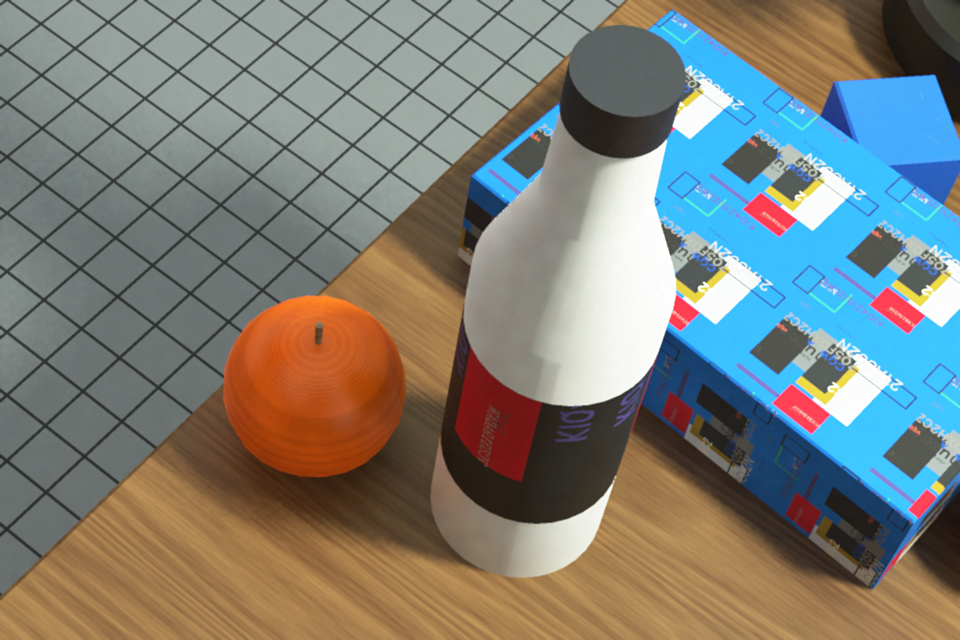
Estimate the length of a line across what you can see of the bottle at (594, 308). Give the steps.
Real size ≈ 5.8 cm
Edges: (471, 268), (664, 332)
Apparent size = √((664 - 471)² + (332 - 268)²) = 203 px
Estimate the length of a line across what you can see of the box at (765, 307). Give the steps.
Real size ≈ 12.4 cm
Edges: (670, 426), (882, 162)
Apparent size = √((882 - 670)² + (426 - 162)²) = 339 px
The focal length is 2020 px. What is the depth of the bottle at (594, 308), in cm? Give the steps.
Distance from the camera = focal length · real size / apparent size = 2020 · 5.8 / 203 = 57.7 cm
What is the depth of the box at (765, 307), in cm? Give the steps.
Distance from the camera = focal length · real size / apparent size = 2020 · 12.4 / 339 = 73.9 cm
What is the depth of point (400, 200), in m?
1.535
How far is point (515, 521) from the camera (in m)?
0.652
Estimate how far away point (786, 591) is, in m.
0.694
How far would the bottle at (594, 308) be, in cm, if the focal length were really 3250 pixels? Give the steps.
Distance from the camera = focal length · real size / apparent size = 3250 · 5.8 / 203 = 92.9 cm
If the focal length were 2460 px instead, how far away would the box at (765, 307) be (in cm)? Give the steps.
Distance from the camera = focal length · real size / apparent size = 2460 · 12.4 / 339 = 90.0 cm
